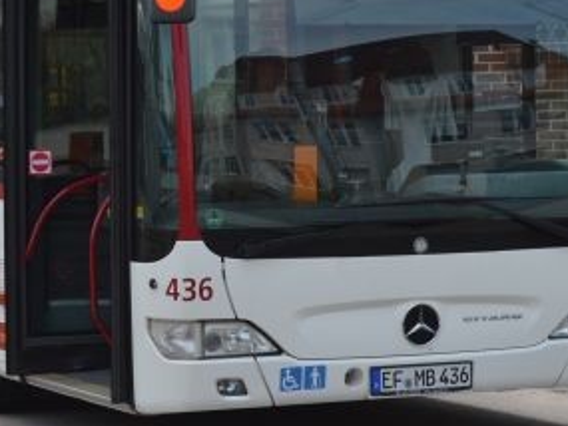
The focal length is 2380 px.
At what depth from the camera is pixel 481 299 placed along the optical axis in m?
11.0

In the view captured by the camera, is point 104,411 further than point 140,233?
Yes

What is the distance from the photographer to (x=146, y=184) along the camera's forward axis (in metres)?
10.4

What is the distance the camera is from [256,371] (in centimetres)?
1047

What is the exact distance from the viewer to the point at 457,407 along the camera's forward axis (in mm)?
12864

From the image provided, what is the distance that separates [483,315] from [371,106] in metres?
1.13

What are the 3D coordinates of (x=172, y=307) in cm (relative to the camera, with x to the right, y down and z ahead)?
(-49, 41, 1034)

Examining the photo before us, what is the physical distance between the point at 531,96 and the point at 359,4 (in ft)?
3.08

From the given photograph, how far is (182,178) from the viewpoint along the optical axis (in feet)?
33.9

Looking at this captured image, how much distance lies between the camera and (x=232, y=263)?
34.1 ft

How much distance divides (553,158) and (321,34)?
1.34 meters

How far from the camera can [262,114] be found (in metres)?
10.4

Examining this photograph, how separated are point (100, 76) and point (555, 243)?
2.25 m

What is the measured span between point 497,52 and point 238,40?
1313mm

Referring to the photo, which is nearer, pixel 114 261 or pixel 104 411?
pixel 114 261

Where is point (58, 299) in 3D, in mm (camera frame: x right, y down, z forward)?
(-1105, 427, 11651)

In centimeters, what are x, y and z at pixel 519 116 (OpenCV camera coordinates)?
(107, -44, 1096)

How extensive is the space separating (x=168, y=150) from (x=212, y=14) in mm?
633

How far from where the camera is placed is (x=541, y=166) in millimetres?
11107

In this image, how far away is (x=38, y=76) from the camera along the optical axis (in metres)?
11.6

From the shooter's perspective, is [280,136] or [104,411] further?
[104,411]
